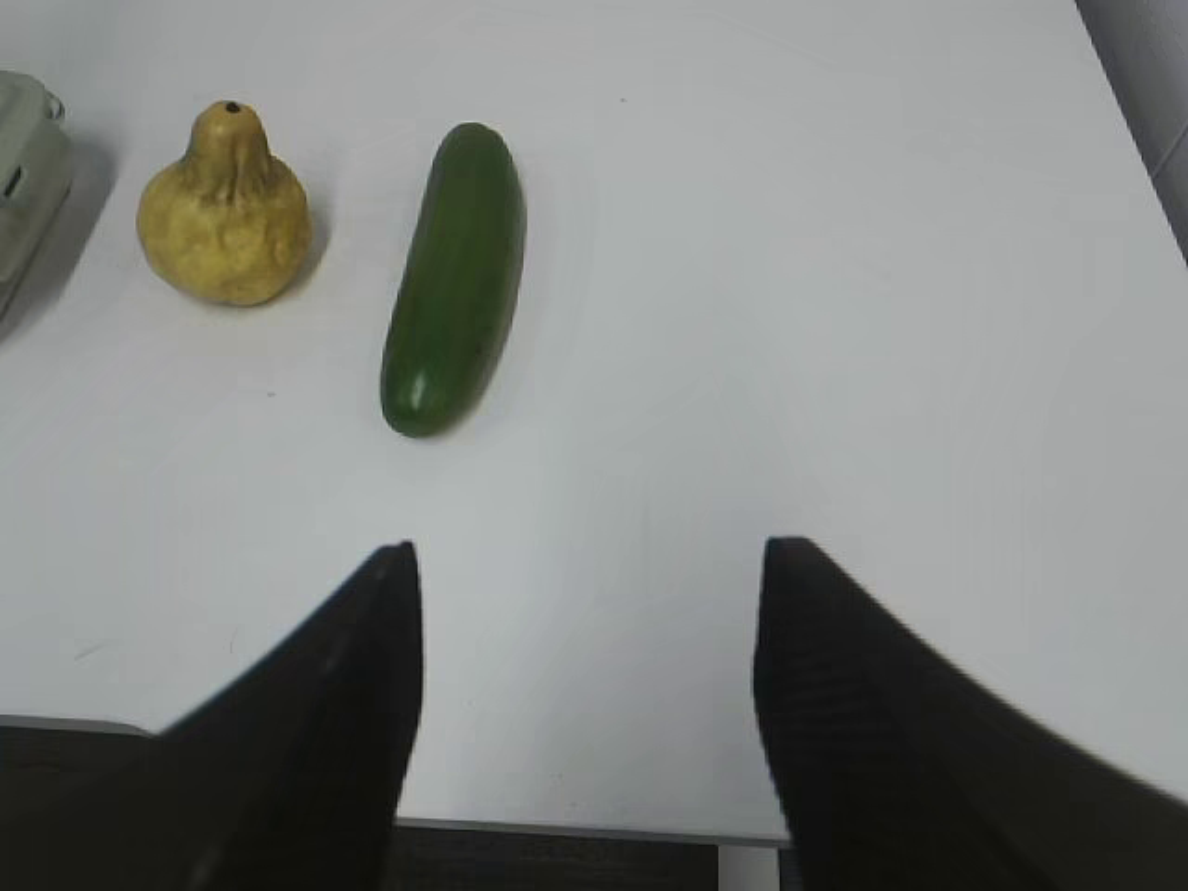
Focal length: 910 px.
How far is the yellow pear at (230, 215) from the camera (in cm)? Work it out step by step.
Physical span ≈ 7.0 cm
Endpoints: (178, 287), (273, 159)
Span in the image = √((273 - 178)² + (287 - 159)²) = 159 px
Distance = focal length × physical span / span in the image = 910 × 7.0 / 159 = 40.1 cm
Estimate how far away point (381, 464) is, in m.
0.386
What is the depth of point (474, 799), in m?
0.313
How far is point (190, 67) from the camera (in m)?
0.534
